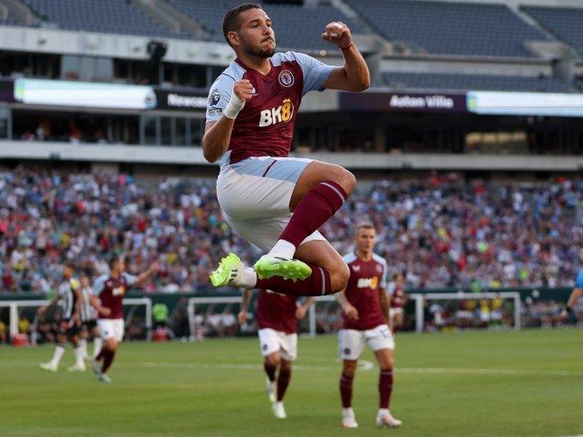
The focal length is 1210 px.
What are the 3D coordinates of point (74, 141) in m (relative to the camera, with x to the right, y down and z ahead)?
(-9.94, -3.54, 55.46)

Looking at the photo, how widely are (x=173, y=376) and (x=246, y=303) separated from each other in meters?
5.59

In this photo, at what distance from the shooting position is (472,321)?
48.3 meters

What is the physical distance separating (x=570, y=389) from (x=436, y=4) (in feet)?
173

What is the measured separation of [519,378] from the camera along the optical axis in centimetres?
2328

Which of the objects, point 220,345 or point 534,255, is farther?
point 534,255

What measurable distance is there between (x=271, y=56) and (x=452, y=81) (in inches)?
2172

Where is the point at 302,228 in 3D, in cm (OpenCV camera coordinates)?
(8, 7, 863)

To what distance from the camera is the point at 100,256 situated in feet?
149

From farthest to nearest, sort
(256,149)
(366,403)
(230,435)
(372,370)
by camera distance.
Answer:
(372,370) → (366,403) → (230,435) → (256,149)

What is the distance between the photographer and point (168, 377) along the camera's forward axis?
81.3ft

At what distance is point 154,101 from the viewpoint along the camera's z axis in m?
56.0

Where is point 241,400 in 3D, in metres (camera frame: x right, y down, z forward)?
(-0.81, 2.98, 19.79)

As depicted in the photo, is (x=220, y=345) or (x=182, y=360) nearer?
(x=182, y=360)

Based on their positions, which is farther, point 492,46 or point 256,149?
point 492,46

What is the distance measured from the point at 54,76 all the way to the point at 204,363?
28.7m

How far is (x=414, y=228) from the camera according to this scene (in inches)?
2123

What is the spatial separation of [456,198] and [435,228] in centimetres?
433

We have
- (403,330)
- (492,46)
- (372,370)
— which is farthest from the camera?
(492,46)

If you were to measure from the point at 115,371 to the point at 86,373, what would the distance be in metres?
0.62

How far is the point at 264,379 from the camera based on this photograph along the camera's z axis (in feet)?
78.9

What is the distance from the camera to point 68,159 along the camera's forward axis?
55496 mm

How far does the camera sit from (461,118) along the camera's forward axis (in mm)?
62753
